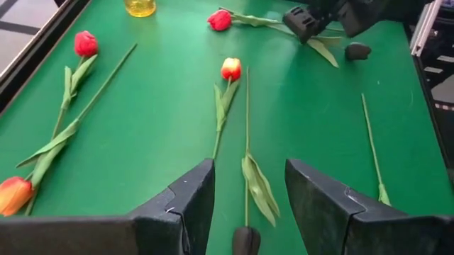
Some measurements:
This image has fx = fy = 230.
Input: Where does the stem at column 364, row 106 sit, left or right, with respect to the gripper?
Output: right
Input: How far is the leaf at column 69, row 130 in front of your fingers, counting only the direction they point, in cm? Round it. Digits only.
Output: 22
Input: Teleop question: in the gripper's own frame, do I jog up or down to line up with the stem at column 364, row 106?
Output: down
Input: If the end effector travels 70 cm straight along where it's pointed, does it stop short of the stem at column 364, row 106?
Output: No
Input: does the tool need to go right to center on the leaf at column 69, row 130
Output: No
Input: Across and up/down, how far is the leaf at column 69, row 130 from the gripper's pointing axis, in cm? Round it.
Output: 25 left and 6 down
